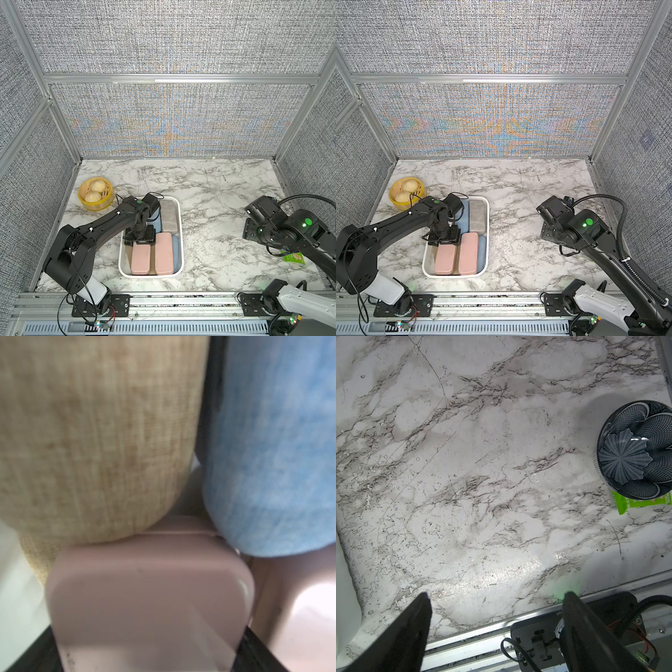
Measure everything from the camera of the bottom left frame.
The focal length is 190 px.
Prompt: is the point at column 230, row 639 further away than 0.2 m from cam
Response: Nope

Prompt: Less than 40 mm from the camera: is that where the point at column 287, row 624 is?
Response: Nope

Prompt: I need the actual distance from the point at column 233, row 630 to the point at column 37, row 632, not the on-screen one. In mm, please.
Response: Approximately 137 mm

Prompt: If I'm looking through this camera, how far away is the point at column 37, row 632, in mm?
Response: Approximately 122 mm

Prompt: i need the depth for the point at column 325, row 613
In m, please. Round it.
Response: Approximately 0.08 m

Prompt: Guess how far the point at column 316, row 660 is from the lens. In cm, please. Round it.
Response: Approximately 9 cm

